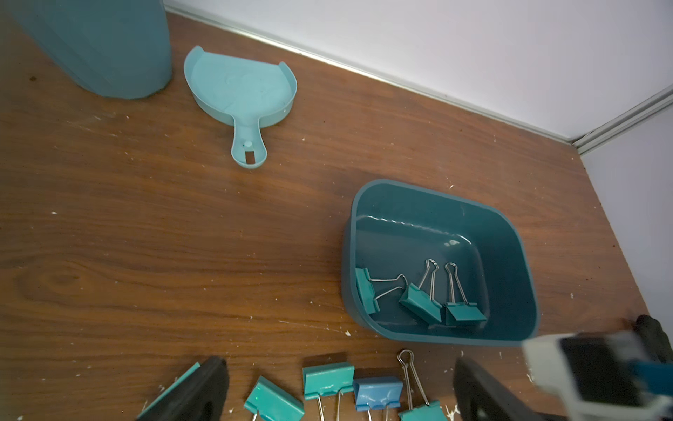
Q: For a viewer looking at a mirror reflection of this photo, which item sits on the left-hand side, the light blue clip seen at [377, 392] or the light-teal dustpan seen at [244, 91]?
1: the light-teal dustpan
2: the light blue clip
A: 2
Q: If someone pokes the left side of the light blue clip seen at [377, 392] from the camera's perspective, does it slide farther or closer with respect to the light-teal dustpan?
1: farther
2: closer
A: 1
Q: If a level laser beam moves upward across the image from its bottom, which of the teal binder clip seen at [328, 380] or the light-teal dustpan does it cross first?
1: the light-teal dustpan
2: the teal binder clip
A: 2
